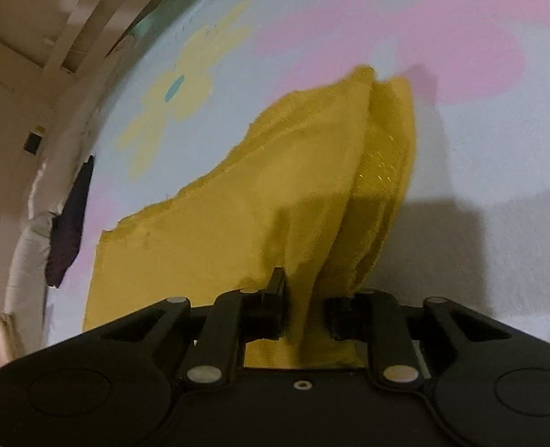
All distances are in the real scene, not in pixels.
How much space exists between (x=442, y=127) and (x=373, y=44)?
3.36 inches

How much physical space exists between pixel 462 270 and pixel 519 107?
0.076 metres

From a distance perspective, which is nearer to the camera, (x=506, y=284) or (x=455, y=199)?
(x=506, y=284)

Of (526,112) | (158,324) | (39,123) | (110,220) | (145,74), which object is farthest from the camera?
(39,123)

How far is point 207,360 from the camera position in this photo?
0.212 ft

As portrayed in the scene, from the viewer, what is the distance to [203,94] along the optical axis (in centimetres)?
33.2

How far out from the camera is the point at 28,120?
0.896m

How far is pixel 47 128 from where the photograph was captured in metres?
0.927

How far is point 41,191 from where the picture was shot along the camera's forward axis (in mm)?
714

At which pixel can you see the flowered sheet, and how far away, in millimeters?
(523, 174), 103 millimeters

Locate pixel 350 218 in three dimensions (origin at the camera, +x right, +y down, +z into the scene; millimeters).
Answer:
(31, -2, 134)

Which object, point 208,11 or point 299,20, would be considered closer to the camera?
point 299,20

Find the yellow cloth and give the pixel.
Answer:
(230, 220)

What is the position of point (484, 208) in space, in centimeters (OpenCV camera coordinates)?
(8.2, -0.5, 11.2)

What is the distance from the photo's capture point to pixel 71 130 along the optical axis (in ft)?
2.478

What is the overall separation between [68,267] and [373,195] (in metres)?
0.589

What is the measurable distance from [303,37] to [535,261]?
0.233m

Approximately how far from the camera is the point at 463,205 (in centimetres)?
12.0

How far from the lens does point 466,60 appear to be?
0.133 meters
